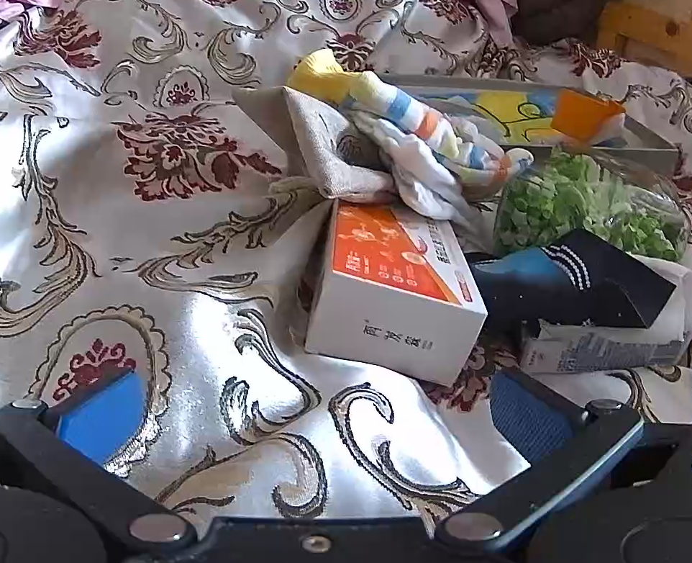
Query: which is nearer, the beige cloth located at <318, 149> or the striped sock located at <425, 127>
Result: beige cloth
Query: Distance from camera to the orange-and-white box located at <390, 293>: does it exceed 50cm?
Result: No
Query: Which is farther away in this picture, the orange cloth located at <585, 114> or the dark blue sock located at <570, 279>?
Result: orange cloth
